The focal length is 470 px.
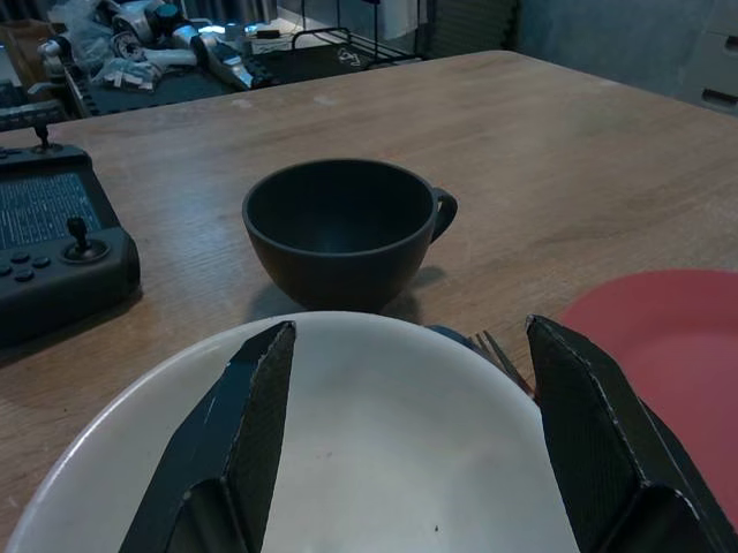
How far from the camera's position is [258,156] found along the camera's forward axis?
1.442ft

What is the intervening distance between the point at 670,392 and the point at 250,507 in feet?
0.698

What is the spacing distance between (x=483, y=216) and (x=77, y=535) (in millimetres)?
296

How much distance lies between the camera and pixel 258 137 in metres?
0.474

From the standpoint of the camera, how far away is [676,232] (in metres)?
0.336

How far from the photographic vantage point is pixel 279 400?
0.097 metres

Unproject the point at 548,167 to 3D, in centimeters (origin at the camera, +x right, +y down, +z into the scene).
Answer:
(15.1, -9.4, 42.1)

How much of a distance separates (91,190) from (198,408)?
317 millimetres

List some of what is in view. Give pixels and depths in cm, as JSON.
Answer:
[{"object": "bowl", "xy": [381, 462], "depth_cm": 18.1}]

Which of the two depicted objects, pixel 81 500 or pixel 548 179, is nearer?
pixel 81 500

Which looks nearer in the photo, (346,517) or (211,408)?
(211,408)

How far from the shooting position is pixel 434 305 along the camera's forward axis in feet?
0.890

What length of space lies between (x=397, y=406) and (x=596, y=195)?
0.281m

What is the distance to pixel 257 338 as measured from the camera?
0.098 meters

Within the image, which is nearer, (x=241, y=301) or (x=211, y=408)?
(x=211, y=408)

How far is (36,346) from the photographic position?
0.243 meters

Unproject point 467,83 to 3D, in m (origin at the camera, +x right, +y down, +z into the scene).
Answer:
(0.119, -0.250, 0.626)

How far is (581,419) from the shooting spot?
81mm
